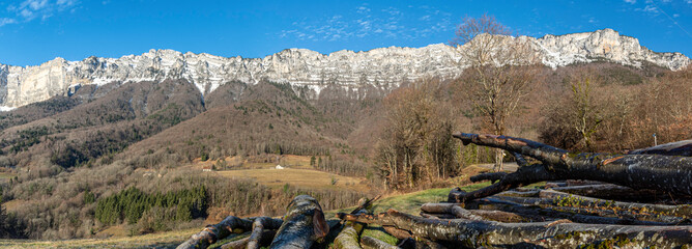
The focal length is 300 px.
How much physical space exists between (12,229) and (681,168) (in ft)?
330

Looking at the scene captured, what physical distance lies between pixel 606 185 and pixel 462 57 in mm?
15105

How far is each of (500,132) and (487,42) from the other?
5659 millimetres

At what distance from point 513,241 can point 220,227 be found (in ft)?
15.4

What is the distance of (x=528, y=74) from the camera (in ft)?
58.4

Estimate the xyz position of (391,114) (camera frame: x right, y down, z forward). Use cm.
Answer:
(455, -99, 3002)

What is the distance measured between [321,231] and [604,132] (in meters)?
45.5

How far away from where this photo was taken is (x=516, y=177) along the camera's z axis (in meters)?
4.53

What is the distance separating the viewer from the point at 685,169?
98.9 inches

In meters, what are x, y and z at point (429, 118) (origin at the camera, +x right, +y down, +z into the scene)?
(7.47, -0.51, 26.59)

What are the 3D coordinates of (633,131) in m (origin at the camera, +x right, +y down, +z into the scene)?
(29.30, 0.69, 30.27)

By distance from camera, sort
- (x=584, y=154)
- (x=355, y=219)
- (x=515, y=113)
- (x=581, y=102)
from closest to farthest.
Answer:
(x=584, y=154) → (x=355, y=219) → (x=515, y=113) → (x=581, y=102)

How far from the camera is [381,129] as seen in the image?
1483 inches

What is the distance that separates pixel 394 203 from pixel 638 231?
10999 millimetres

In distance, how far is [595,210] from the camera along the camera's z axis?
4.41 metres

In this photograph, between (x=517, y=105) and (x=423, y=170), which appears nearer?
(x=517, y=105)

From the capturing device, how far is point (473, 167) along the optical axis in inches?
1117

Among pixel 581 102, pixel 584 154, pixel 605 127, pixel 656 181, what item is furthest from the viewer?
pixel 605 127

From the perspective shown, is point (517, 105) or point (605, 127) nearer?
point (517, 105)

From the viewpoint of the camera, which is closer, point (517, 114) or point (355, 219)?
point (355, 219)

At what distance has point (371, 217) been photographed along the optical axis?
5.87 metres

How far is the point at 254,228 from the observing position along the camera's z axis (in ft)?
16.9

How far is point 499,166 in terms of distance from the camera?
776 inches
